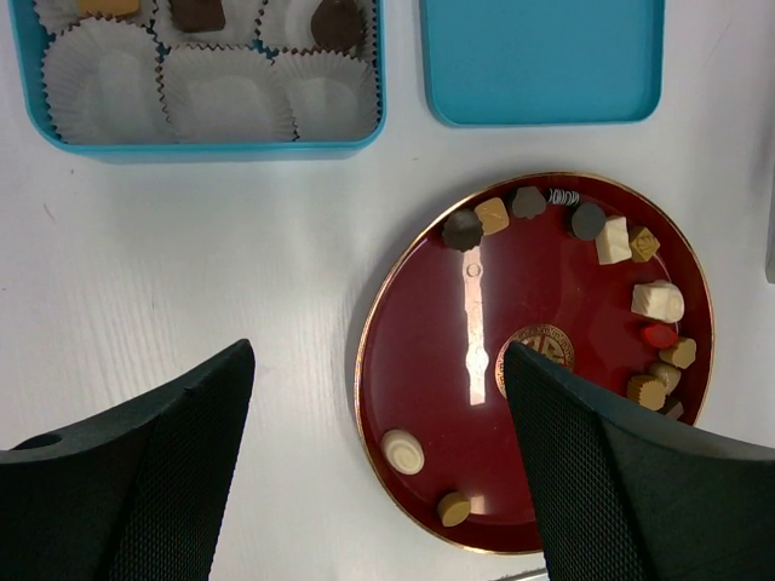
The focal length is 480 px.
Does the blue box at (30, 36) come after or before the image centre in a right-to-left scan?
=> after
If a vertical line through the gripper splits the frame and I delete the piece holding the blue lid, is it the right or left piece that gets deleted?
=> right
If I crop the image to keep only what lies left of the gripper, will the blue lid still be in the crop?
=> no
